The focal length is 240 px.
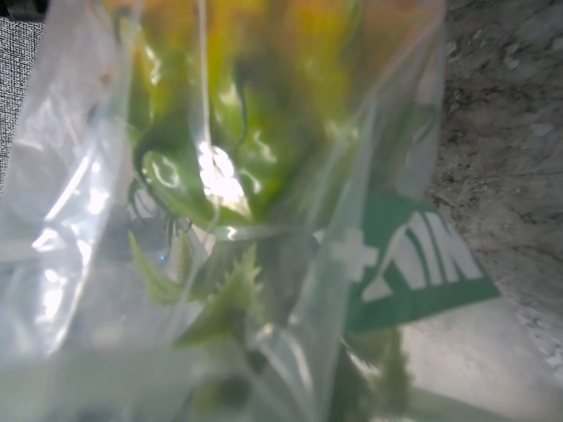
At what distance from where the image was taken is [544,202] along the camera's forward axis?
12.2 cm

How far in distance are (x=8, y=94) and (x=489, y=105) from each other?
79.0 cm

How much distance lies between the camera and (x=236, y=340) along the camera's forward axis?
0.098 meters

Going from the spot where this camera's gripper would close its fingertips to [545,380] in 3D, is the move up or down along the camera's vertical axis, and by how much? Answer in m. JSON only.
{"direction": "down", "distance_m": 0.027}

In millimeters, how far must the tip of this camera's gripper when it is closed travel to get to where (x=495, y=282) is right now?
125

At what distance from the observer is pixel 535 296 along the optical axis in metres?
0.124

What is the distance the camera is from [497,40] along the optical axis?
0.133 meters

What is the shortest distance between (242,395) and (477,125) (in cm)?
17.2

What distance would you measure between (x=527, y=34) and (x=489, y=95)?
2.8 centimetres

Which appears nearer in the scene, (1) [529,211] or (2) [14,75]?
(1) [529,211]

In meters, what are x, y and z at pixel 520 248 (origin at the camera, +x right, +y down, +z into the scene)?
(0.121, 0.018, 0.127)

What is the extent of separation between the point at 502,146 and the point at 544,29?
0.053m

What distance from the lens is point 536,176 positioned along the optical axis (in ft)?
0.405

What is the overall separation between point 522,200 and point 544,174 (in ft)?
0.046

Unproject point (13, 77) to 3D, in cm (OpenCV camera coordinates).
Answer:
(-56.5, -26.3, 45.8)

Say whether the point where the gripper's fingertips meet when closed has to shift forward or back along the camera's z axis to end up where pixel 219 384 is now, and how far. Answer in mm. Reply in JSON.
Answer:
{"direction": "back", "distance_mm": 31}

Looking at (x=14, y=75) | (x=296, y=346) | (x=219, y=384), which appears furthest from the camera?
(x=14, y=75)

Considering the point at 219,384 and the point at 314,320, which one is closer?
the point at 219,384

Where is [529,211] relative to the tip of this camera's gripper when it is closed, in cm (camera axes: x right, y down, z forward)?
(12.8, -4.8, 2.9)

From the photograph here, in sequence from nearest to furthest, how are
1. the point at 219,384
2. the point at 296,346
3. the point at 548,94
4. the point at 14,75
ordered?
1. the point at 219,384
2. the point at 296,346
3. the point at 548,94
4. the point at 14,75

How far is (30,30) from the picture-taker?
446mm

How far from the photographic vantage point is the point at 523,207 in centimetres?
12.7

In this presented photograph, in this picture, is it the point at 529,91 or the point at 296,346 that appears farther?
the point at 529,91

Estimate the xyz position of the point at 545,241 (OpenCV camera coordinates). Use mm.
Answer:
(127, 13, 121)

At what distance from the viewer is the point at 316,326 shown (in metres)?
0.093

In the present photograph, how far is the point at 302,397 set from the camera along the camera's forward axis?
0.104 m
